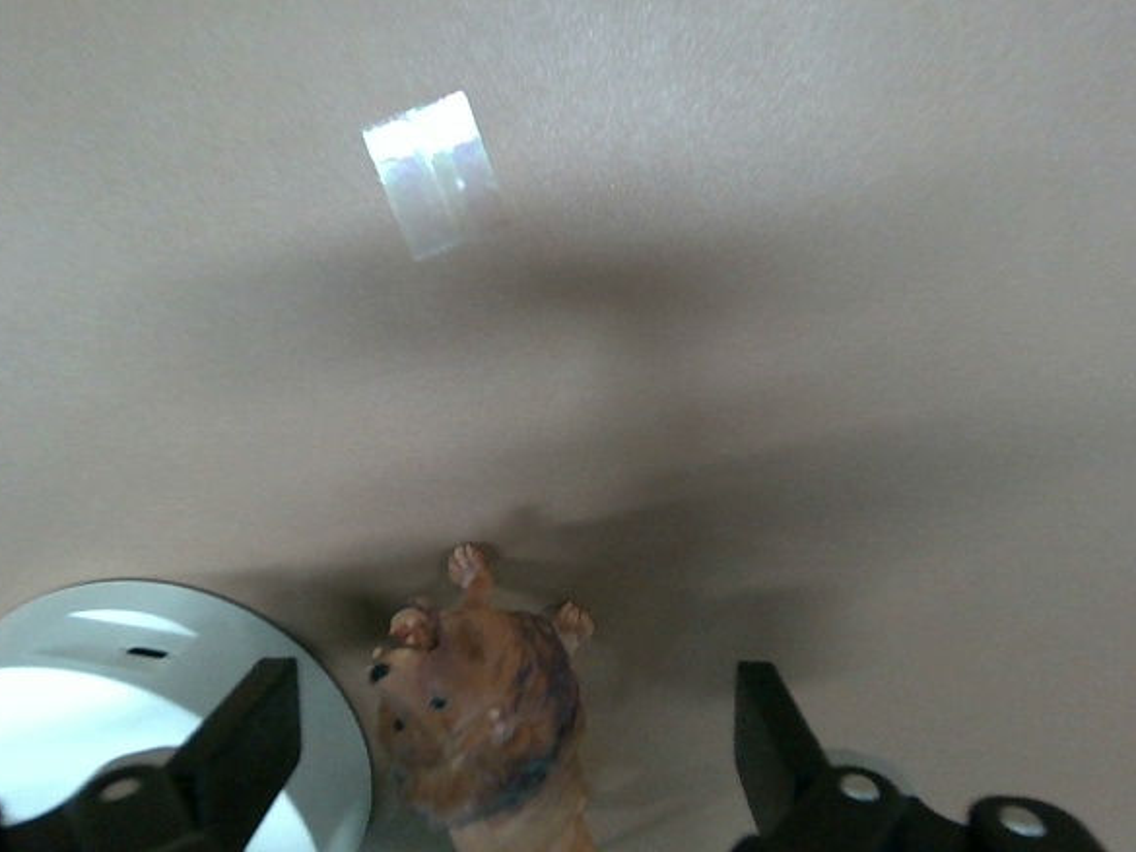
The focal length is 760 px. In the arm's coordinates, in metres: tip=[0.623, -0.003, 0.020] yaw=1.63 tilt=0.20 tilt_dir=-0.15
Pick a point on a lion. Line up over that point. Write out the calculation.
Lion: at (484, 707)
Going straight down, the gripper lands at: (520, 679)
Error right in the picture ≈ -0.001 m
Error up in the picture ≈ 0.023 m (measured in the arm's xy plane; from this camera angle, the point appears below the landing spot)
Picture right, in the arm's axes = (cos(yaw), sin(yaw)) = (cos(1.63), sin(1.63)) = (-0.059, 0.998)
Picture up, in the arm's axes = (-sin(yaw), cos(yaw)) = (-0.998, -0.059)
Move = error right * picture right + error up * picture up = -0.001 * (-0.059, 0.998) + 0.023 * (-0.998, -0.059) = (-0.023, -0.002) m
Target = tip + move = (0.623, -0.003) + (-0.023, -0.002) = (0.600, -0.005) m
Distance to move = sqrt((-0.023)^2 + (-0.002)^2) = 0.023 m
Already lined up (within 0.02 m)? 0.023 >= 0.02, so no
